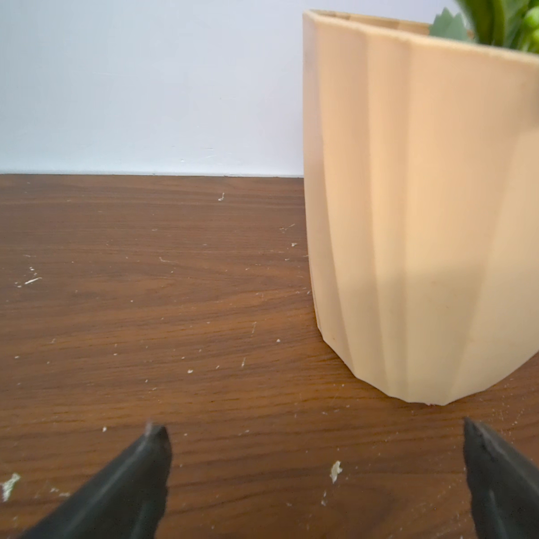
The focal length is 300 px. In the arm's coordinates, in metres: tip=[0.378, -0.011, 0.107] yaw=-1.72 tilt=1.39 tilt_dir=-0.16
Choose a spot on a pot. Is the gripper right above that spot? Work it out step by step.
Pot: at (470, 209)
Spot straight below the gripper: (302, 531)
Error right in the picture ≈ 0.048 m
Error up in the picture ≈ 0.041 m
Picture right, in the arm's axes = (cos(yaw), sin(yaw)) = (cos(-1.72), sin(-1.72)) = (-0.149, -0.989)
Picture up, in the arm's axes = (-sin(yaw), cos(yaw)) = (0.989, -0.149)
Move = error right × picture right + error up × picture up = 0.048 × (-0.149, -0.989) + 0.041 × (0.989, -0.149) = (0.033, -0.054) m
Goal = tip + move = (0.378, -0.011) + (0.033, -0.054) = (0.411, -0.065) m
Length of the move = √(0.033² + (-0.054)²) = 0.063 m
Lined up (within 0.02 m)? 0.063 ≥ 0.02, so no
